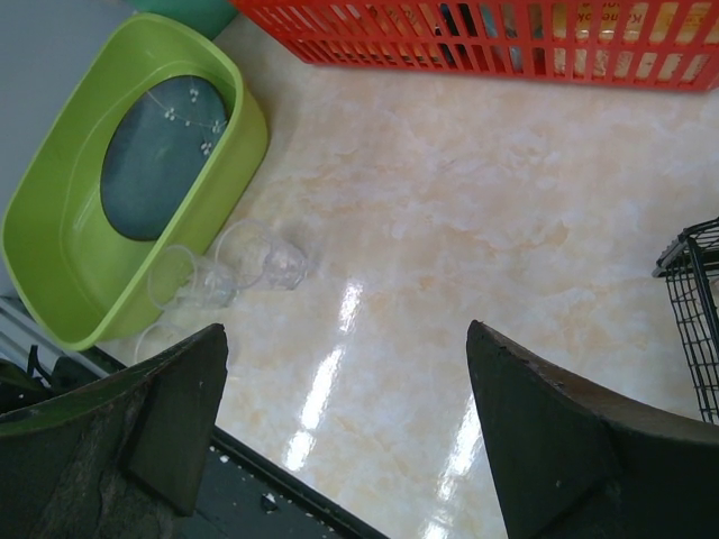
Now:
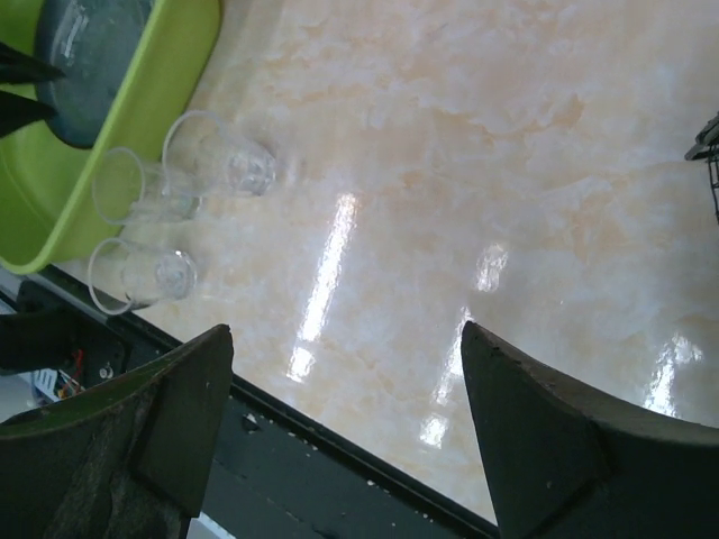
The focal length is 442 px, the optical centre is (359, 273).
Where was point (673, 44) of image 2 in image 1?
[635, 187]
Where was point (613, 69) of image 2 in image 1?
[590, 202]
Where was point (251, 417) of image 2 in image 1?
[270, 496]
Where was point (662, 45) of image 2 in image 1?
[626, 187]
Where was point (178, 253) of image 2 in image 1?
hidden
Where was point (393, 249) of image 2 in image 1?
[410, 342]
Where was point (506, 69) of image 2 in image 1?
[504, 197]
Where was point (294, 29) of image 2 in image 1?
[330, 156]
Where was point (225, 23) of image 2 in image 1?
[271, 146]
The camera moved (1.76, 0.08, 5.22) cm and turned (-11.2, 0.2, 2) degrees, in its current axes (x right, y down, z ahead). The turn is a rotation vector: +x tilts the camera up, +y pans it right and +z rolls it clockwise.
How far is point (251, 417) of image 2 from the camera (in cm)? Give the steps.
Same point in image 1: (270, 496)
Lens distortion: small
With the camera's turn undone = (270, 496) rotated by (11.2, -0.2, -2) degrees = (281, 399)
Shift in x = 281 - 251 = 30 px
Pixels from centre = 281 - 359 = -78 px
Depth = (focal length * move right - pixels from centre * move ahead) / shift = (442 * 1.76 - (-78) * 5.22) / 30 = (777.92 - (-407.16)) / 30 = 1185.08 / 30 = 39.5 cm
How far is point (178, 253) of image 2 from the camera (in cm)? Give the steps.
Same point in image 1: hidden, so can't triangulate
Depth by eye ~ 41.8 cm
